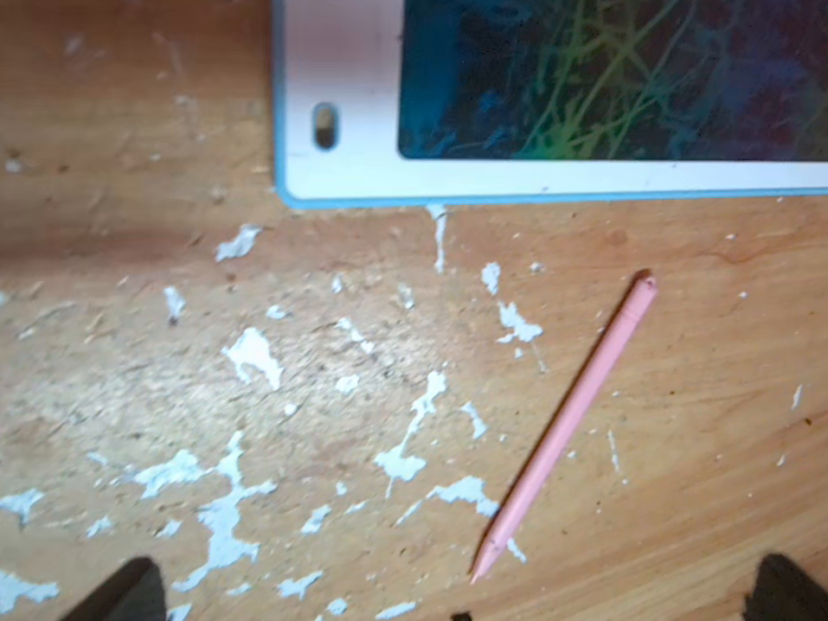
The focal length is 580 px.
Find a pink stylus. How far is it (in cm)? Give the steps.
Location: (640, 297)
Edge pixels: (473, 582), (652, 275)
Size in pixels = sqrt((652 - 473)^2 + (582 - 275)^2) = 355 px
Real size ≈ 12.1 cm
Depth = focal length * real size / size in pixels = 580 * 12.1 / 355 = 19.8 cm
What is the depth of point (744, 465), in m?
0.267
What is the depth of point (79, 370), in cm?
13.5
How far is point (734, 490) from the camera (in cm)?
27.0
